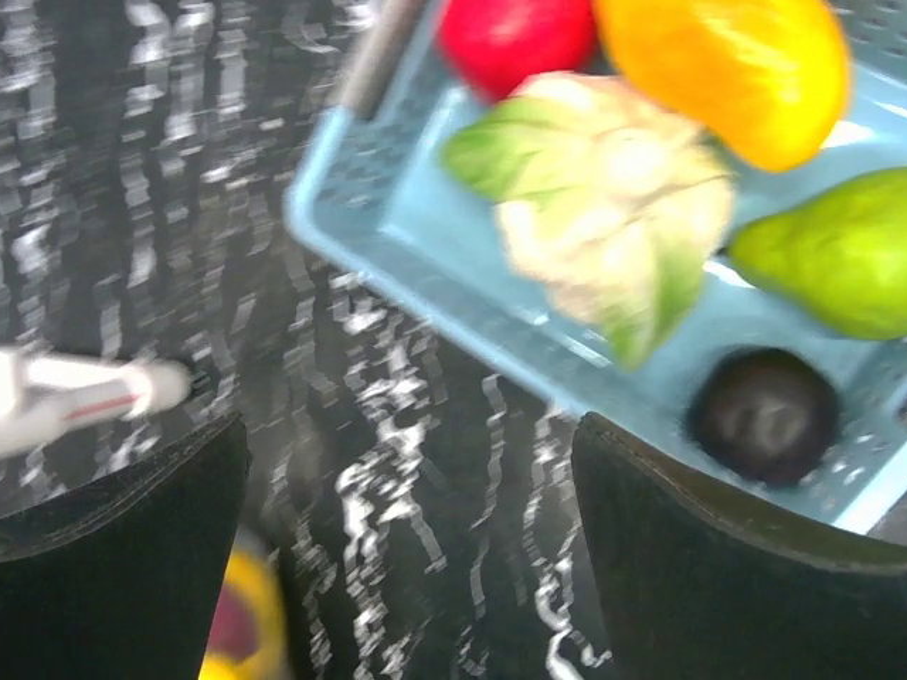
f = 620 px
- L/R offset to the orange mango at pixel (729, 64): 124 mm to the right
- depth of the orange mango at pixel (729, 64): 233 mm
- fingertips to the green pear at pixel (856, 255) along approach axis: 97 mm
